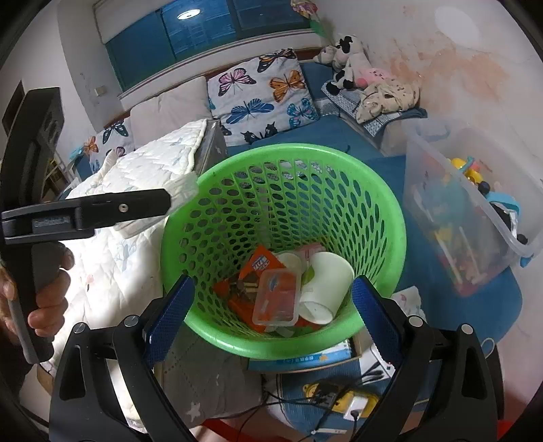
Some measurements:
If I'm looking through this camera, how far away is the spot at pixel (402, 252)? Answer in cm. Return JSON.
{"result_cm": 15.9}
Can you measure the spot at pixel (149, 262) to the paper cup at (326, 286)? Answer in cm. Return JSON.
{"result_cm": 21.8}
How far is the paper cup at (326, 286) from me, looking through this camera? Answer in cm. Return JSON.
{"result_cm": 25.2}
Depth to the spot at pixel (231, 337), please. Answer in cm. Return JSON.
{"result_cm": 14.2}
